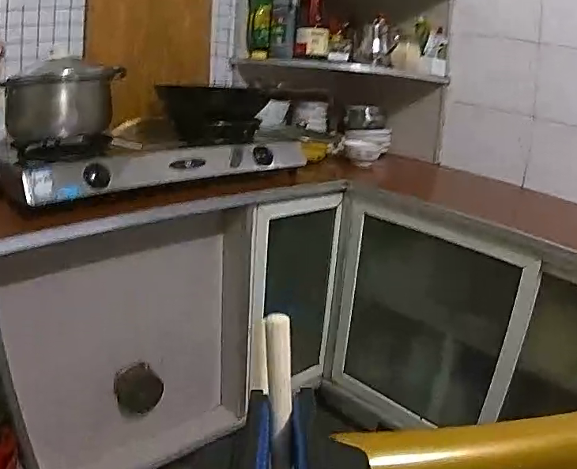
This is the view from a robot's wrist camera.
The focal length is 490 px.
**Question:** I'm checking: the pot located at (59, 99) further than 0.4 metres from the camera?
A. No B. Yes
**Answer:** B

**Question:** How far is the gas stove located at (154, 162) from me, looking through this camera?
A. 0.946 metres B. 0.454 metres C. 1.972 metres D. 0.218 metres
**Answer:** A

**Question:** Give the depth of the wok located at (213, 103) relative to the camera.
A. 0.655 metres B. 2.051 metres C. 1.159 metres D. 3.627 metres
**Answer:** C

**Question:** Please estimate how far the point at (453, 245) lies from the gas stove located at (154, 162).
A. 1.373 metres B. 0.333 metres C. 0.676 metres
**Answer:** C

